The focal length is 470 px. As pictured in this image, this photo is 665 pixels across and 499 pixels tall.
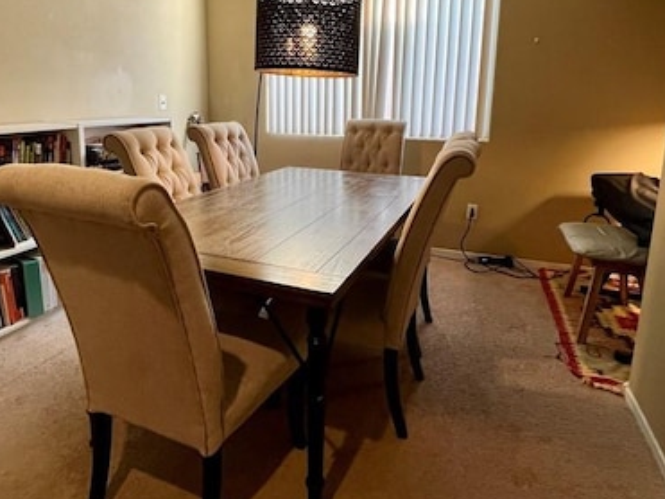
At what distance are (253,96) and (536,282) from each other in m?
2.62

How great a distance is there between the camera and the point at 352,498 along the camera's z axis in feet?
5.11

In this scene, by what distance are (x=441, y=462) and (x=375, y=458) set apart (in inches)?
8.7

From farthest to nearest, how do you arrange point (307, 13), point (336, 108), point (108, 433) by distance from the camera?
point (336, 108), point (307, 13), point (108, 433)

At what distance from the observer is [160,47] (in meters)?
3.28

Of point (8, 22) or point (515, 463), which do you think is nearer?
point (515, 463)

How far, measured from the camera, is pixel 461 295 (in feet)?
9.89

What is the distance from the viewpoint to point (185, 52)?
357 centimetres

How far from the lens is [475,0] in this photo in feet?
10.3

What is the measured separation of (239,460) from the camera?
1.68 meters

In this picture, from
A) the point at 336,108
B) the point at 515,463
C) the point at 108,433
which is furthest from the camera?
the point at 336,108

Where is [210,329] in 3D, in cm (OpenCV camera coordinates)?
(-28, 17, 107)

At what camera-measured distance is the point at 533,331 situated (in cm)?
260

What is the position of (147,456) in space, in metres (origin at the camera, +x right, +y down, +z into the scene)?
(-0.63, 0.68, 1.67)

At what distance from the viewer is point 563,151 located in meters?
3.23

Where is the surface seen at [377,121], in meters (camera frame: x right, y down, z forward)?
(0.30, -0.89, 3.10)

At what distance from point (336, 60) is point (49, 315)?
2063 millimetres

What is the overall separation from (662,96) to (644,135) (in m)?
0.26

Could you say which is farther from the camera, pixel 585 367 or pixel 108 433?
pixel 585 367

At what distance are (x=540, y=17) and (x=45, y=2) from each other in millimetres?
3077

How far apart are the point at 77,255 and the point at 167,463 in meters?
0.94

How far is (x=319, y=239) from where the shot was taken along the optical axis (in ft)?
5.10

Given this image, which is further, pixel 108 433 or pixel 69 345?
pixel 69 345
